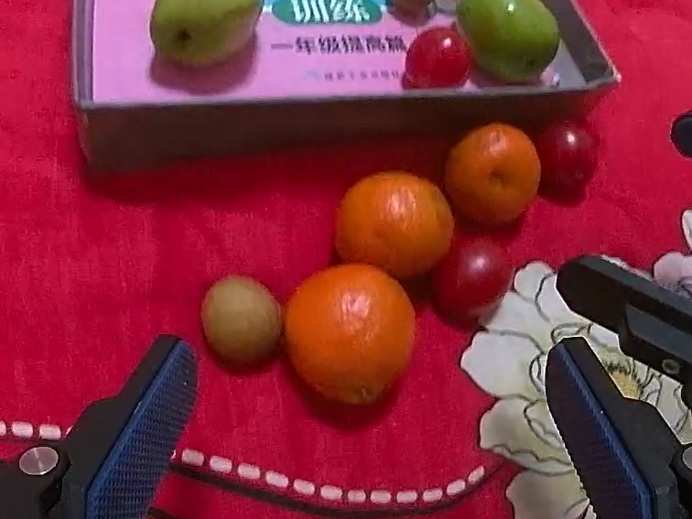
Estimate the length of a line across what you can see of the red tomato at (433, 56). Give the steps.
Real size ≈ 2.7 cm
Endpoints: (405, 56), (470, 56)
Size in the image = 470 - 405 = 65 px
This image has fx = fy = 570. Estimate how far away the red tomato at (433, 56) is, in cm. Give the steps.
Depth = focal length × real size / size in the image = 570 × 2.7 / 65 = 23.7 cm
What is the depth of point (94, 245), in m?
0.17
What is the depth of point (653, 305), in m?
0.12
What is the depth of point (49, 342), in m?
0.15
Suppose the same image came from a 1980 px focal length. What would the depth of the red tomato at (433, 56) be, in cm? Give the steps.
Depth = focal length × real size / size in the image = 1980 × 2.7 / 65 = 82.2 cm
